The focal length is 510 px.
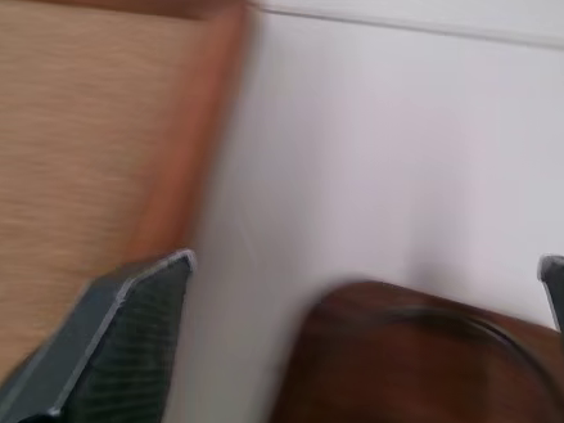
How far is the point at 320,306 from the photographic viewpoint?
6.13 inches

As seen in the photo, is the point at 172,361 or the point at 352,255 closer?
the point at 172,361

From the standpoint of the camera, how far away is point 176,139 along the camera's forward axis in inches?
7.19

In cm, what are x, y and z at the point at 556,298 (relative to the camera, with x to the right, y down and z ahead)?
(5.3, 1.7, 9.2)

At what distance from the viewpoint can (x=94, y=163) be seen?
0.603ft

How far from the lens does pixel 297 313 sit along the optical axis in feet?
0.514

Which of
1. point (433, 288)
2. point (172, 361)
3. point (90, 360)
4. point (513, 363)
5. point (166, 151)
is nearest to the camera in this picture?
point (90, 360)

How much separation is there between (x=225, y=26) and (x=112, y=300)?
16.5 centimetres

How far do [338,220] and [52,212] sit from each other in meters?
0.097

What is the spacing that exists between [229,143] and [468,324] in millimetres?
104

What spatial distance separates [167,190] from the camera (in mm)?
167

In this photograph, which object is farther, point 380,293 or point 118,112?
point 118,112

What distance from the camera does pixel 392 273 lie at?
16.4 centimetres

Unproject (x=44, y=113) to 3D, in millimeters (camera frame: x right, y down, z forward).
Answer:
(-90, -37, 198)

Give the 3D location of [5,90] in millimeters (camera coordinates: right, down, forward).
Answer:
(-107, -47, 205)

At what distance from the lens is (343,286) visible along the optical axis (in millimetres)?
159

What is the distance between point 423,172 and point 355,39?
70mm

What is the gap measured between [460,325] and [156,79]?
0.474ft

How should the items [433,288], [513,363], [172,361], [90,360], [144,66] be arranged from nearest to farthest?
[90,360] < [172,361] < [513,363] < [433,288] < [144,66]

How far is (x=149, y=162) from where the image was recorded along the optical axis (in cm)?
18.2

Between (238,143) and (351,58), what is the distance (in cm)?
6.3

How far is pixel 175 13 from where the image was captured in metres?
0.218

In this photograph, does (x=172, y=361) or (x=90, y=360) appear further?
(x=172, y=361)
